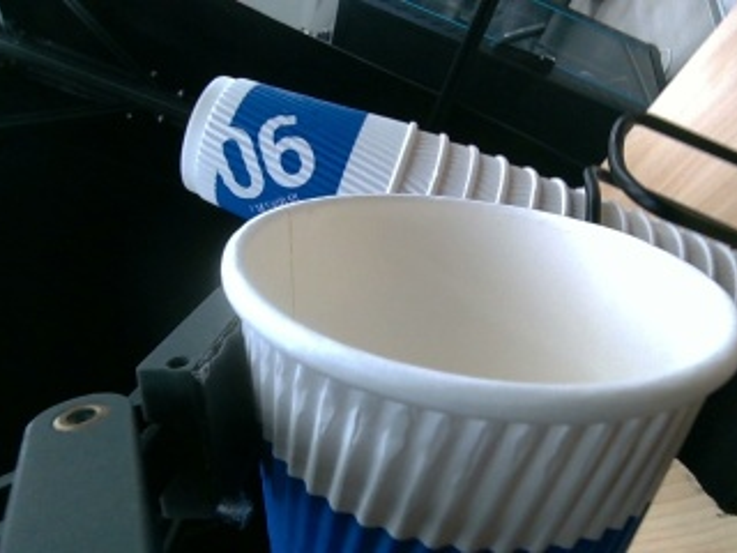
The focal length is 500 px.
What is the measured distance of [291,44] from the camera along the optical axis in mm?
1324

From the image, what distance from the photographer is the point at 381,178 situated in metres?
0.211

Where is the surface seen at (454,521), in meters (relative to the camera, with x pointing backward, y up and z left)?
(-0.059, -0.030, -0.010)

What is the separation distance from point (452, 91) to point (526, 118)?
0.285m

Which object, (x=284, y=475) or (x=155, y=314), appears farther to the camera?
(x=155, y=314)

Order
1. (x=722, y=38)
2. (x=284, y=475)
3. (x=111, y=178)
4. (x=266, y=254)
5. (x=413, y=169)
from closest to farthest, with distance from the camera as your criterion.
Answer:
(x=284, y=475) → (x=266, y=254) → (x=413, y=169) → (x=722, y=38) → (x=111, y=178)

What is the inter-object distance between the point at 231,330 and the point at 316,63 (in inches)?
55.02

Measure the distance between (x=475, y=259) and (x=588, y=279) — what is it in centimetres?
2.8

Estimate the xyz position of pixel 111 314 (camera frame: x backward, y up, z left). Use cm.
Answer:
(-156.6, -11.4, 76.6)

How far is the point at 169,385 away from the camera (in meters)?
0.070

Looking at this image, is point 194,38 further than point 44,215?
No

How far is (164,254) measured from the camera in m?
1.493

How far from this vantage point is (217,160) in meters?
0.220

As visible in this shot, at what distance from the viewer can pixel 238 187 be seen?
22.3cm

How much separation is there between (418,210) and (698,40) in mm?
2076

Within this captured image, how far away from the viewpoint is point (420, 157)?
8.49 inches

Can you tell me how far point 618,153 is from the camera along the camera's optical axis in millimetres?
200
